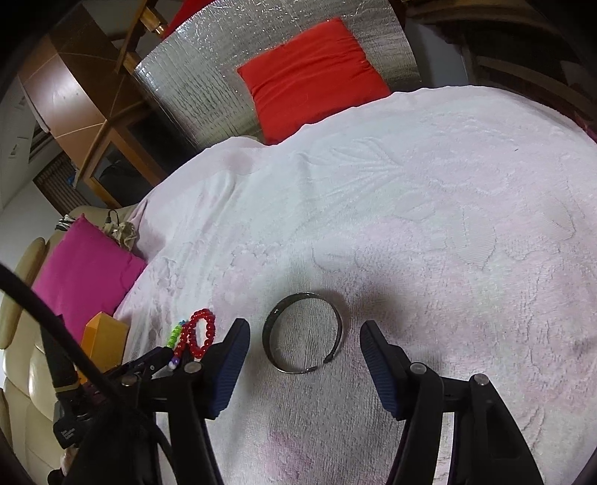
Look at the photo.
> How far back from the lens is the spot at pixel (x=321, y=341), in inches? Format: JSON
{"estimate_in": 5.9}
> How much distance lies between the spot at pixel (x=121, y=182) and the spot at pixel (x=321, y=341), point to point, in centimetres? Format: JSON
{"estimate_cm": 109.6}
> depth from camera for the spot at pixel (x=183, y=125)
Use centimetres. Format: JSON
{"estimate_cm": 76.7}
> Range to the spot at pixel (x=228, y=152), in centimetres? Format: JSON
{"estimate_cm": 48.2}
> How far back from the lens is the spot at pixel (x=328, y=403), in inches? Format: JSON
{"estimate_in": 4.8}
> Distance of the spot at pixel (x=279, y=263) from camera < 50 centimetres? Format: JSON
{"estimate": true}
